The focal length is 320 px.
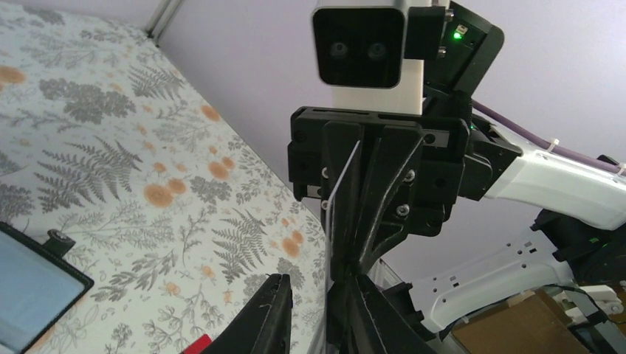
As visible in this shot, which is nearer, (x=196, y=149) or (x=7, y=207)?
(x=7, y=207)

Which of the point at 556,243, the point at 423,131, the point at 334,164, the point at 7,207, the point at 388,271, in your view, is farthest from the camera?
the point at 388,271

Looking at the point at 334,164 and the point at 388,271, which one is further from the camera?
the point at 388,271

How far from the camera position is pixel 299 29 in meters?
0.691

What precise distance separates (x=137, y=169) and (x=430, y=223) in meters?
0.426

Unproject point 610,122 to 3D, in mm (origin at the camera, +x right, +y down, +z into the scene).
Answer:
(554, -100, 592)

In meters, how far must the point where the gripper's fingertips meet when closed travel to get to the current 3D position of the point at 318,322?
0.475

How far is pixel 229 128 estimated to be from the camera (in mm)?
714

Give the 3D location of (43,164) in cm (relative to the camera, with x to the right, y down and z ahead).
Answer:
(-31.7, -1.3, 36.9)

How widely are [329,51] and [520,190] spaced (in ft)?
0.797

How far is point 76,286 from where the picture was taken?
305 millimetres

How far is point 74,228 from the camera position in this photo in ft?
1.147

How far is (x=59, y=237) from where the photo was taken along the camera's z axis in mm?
312

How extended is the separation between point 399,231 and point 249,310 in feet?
0.383

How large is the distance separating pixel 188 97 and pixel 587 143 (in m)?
0.806

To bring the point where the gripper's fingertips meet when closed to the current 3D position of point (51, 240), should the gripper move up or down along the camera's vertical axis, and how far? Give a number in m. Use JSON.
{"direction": "down", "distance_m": 0.029}

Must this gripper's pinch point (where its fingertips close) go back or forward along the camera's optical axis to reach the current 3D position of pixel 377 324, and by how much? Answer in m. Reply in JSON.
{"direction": "back", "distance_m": 0.032}

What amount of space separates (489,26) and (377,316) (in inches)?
8.85

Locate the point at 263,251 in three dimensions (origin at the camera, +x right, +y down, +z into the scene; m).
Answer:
(-0.086, 0.127, 0.539)

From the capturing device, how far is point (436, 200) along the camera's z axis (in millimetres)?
186

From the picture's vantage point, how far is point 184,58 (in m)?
0.782

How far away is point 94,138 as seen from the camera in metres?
0.444

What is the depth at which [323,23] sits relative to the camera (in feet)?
0.483

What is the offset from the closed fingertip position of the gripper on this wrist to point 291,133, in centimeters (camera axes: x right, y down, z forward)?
(-1.5, -5.9, 8.9)

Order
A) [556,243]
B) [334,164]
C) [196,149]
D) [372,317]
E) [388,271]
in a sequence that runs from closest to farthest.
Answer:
1. [372,317]
2. [334,164]
3. [556,243]
4. [196,149]
5. [388,271]

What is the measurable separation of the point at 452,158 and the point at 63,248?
1.213 ft

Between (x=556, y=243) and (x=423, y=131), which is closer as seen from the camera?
(x=423, y=131)
